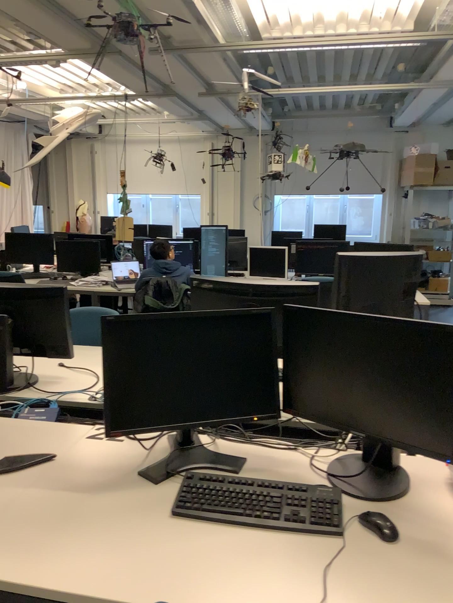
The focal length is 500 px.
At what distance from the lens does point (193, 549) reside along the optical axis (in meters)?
1.22

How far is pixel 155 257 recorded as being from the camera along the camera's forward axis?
4758 millimetres

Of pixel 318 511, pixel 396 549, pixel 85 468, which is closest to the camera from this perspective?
pixel 396 549

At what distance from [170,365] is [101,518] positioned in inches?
18.1

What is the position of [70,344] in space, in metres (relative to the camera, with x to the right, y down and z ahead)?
(-0.89, 0.28, 2.90)

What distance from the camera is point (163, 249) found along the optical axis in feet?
15.6

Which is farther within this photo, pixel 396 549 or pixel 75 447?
pixel 75 447

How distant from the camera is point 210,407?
1565mm

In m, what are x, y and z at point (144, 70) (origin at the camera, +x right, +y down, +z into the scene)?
(-0.76, -2.09, 4.68)

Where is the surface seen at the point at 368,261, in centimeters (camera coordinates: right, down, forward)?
(58, -14, 203)

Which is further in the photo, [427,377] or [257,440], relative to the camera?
[257,440]

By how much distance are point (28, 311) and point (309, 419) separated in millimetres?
1391

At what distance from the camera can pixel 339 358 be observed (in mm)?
1498

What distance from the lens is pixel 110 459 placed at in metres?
1.62

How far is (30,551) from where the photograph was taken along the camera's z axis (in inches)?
47.2

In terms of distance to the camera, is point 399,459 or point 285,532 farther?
point 399,459

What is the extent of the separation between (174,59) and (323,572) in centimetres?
422

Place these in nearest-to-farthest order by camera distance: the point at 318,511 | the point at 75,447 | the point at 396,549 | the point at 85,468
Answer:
1. the point at 396,549
2. the point at 318,511
3. the point at 85,468
4. the point at 75,447

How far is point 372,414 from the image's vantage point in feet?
4.71

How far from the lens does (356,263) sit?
2.04m

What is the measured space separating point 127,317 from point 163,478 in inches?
19.6

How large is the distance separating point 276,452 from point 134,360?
0.58 meters

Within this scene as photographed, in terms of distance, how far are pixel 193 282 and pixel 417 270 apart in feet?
3.13
